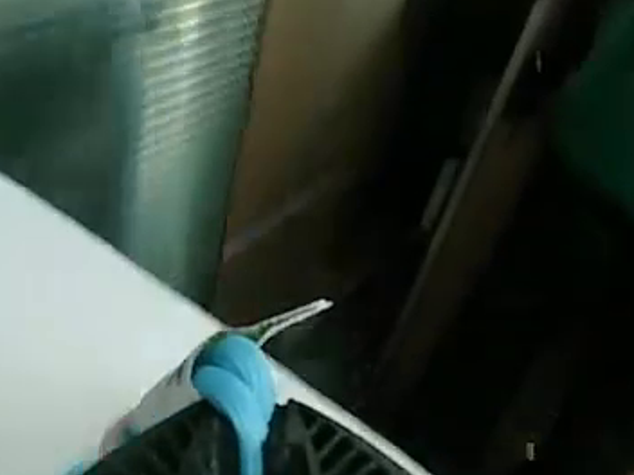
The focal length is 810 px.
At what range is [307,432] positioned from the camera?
12.6 centimetres

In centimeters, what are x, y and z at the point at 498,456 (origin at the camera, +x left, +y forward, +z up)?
(-31.9, 141.1, -38.5)

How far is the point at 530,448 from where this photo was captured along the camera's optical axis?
54.35 inches

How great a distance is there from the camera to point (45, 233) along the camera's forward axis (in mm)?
603

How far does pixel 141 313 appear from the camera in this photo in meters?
0.56

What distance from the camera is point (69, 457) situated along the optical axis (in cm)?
45.2

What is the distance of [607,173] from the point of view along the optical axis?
1018 mm

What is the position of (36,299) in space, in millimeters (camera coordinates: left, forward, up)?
(189, 545, -42)

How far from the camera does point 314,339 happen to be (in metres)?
1.90

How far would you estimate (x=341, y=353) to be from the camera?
74.17 inches

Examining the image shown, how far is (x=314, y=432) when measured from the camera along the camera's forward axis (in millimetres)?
125

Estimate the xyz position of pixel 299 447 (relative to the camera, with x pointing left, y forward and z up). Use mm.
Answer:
(3, 122, -32)
